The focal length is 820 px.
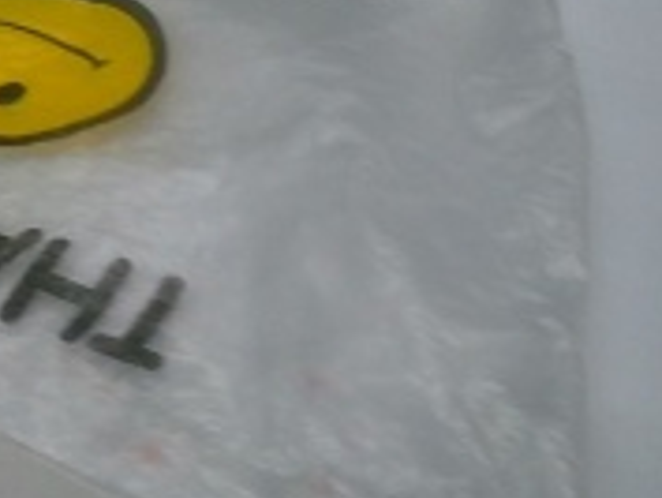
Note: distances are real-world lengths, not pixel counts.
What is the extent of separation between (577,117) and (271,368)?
119 mm

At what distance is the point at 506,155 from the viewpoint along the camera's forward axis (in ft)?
0.751

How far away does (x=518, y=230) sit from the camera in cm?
21.1

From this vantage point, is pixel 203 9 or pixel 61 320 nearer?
pixel 61 320

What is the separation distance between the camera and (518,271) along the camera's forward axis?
0.202 meters

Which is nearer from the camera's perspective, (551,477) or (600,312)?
(551,477)

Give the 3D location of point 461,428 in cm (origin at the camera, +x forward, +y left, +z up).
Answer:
(17.4, -2.6, -3.6)

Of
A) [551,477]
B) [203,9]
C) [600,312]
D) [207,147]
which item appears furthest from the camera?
[203,9]

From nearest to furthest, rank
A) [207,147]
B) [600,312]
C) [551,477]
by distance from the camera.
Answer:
[551,477] < [600,312] < [207,147]

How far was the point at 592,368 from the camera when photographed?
7.24 inches

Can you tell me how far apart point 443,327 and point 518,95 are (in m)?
0.089

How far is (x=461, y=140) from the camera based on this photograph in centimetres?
23.3

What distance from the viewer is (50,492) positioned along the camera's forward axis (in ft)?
0.527

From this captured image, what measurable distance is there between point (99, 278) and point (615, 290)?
123 millimetres

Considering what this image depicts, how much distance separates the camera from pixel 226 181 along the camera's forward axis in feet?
0.726

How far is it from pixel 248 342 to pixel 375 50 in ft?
0.386

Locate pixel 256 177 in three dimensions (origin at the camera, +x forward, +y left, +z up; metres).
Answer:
(0.222, 0.021, 0.020)

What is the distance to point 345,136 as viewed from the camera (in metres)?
0.233

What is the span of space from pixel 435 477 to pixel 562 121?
4.60 inches

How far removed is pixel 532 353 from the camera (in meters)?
0.186

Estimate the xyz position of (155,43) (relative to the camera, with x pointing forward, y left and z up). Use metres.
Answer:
(0.262, 0.058, 0.068)

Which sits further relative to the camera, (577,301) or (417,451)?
(577,301)

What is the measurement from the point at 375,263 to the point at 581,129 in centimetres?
7.7
